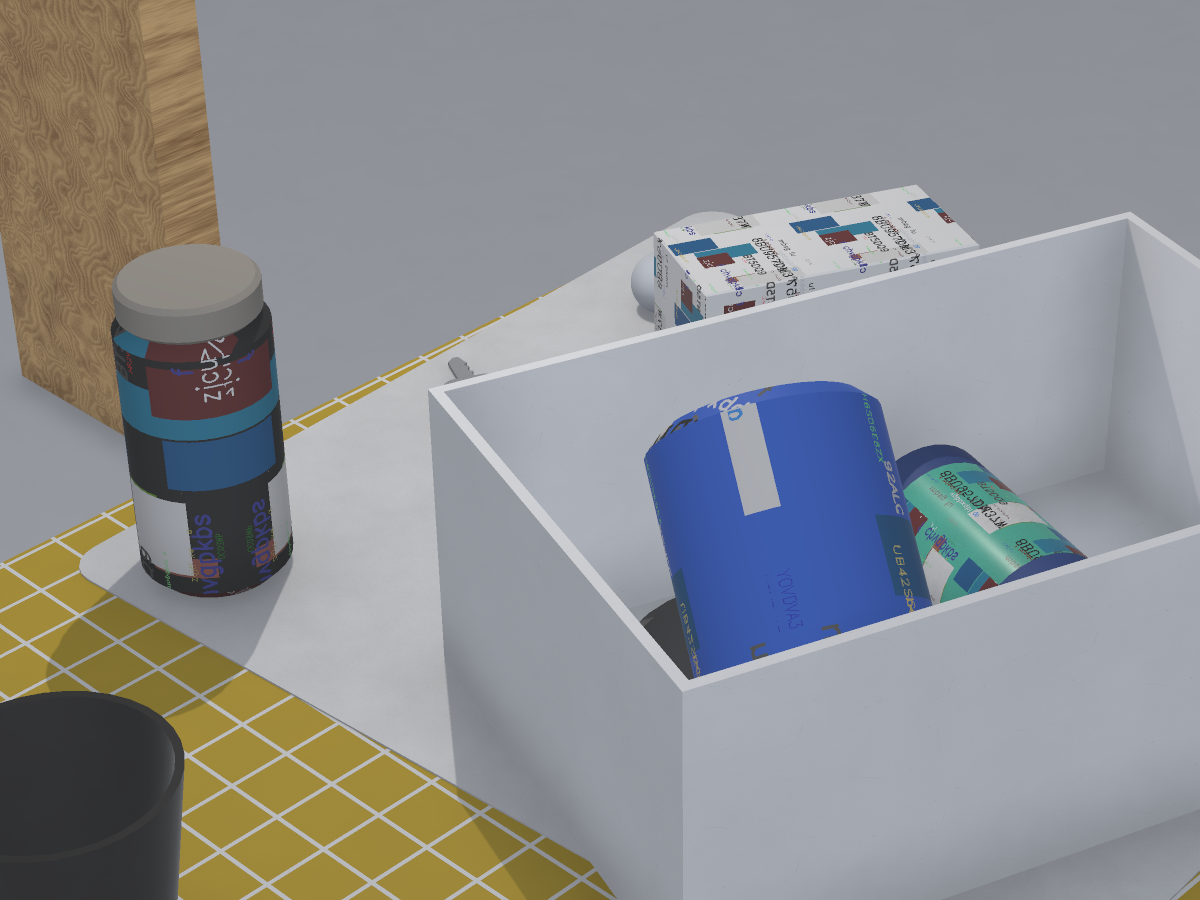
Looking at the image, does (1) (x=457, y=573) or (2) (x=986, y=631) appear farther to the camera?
(1) (x=457, y=573)

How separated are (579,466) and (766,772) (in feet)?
0.648

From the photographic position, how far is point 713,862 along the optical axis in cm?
85.2

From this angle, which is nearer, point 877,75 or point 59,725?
point 59,725

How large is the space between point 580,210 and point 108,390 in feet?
2.256

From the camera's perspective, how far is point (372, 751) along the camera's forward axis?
3.227 feet

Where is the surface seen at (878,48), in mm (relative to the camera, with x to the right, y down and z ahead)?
(370, -534, 3605)

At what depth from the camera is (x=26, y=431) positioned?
2.813m

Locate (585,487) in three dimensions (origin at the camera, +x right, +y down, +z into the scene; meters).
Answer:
(-0.005, 0.014, 1.012)

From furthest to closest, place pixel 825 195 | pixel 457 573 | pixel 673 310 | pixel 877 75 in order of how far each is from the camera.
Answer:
pixel 877 75 → pixel 825 195 → pixel 673 310 → pixel 457 573

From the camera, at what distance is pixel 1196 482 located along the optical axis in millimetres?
1068

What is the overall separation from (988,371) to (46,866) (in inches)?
17.57

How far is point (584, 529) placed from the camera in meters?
1.022

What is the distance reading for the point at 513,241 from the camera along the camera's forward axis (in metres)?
3.154

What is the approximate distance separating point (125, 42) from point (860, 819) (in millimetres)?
1777

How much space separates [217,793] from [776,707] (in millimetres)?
237

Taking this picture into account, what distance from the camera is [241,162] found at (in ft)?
10.982

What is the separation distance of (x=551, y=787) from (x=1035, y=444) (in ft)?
0.909

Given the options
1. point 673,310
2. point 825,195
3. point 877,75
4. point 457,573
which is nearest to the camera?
point 457,573

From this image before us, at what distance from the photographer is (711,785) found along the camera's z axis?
83.5cm

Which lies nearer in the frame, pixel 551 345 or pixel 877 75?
pixel 551 345

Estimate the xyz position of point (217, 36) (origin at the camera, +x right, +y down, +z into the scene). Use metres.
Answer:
(-0.520, -0.562, 3.682)

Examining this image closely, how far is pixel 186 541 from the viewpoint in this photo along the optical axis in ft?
3.433
